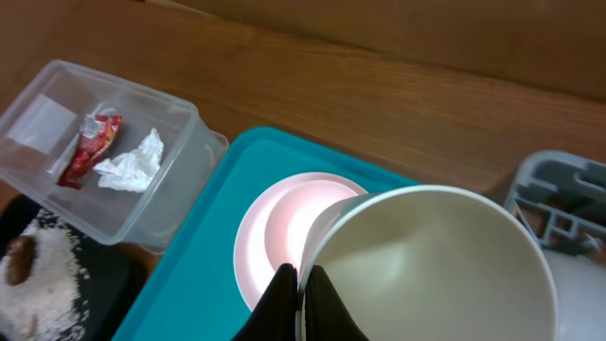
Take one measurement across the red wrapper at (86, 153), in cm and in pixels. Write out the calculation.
Real size ~ 12.8 cm
Endpoints: (70, 186), (106, 115)
Size in the image = sqrt((106 - 70)**2 + (186 - 115)**2) = 80 px
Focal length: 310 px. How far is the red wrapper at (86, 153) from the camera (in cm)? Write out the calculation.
Depth = focal length * real size / size in the image = 310 * 12.8 / 80 = 49.6 cm
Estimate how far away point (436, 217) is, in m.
0.117
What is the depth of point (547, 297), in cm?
9.5
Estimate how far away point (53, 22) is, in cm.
72.1
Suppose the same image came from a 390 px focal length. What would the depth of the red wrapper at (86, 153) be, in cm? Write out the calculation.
Depth = focal length * real size / size in the image = 390 * 12.8 / 80 = 62.4 cm
